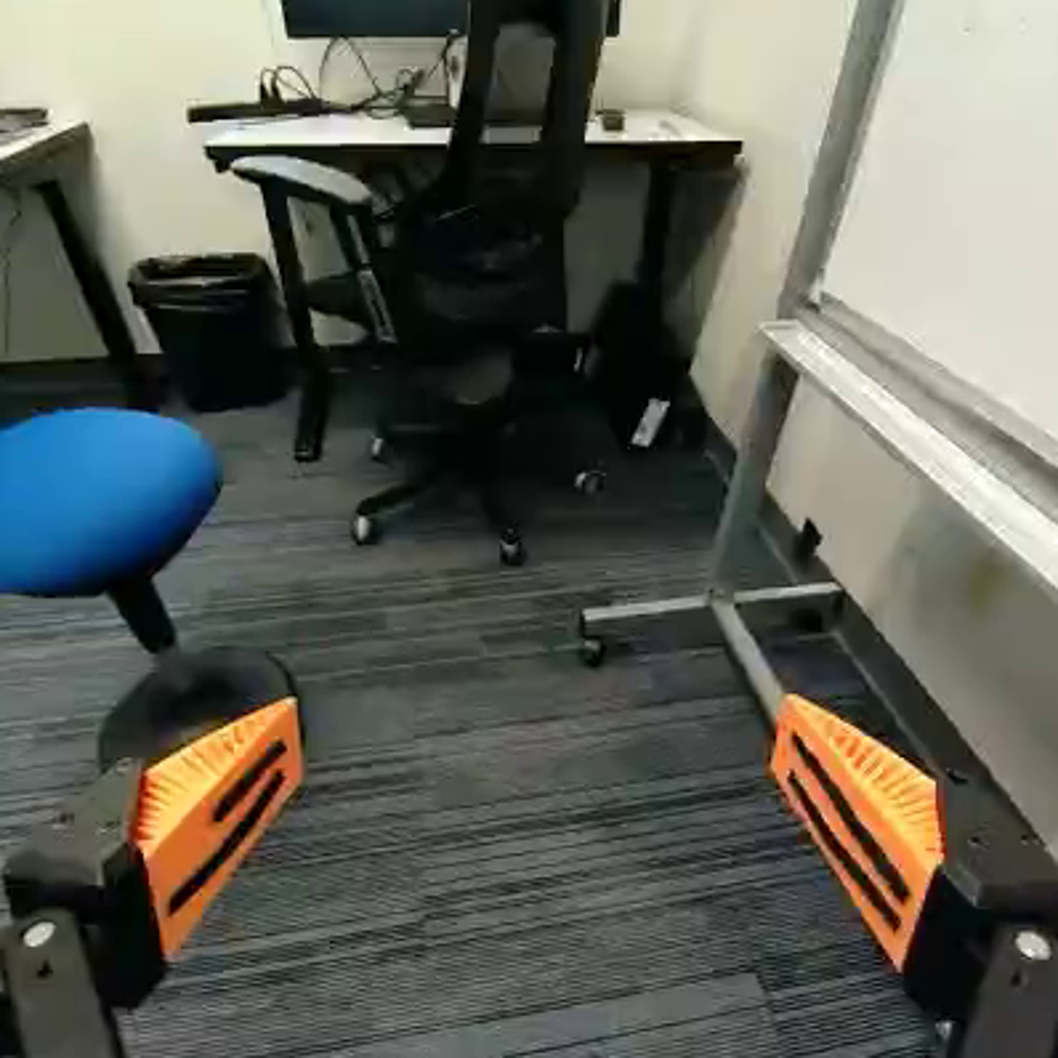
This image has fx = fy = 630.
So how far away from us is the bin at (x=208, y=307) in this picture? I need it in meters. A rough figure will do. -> about 1.83 meters
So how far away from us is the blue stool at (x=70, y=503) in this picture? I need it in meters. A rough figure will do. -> about 0.69 meters
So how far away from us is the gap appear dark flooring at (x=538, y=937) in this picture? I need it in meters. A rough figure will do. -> about 0.91 meters
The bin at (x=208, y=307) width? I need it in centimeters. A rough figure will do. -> about 34 centimeters
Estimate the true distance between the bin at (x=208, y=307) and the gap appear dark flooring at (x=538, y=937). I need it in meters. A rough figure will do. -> about 1.85 meters
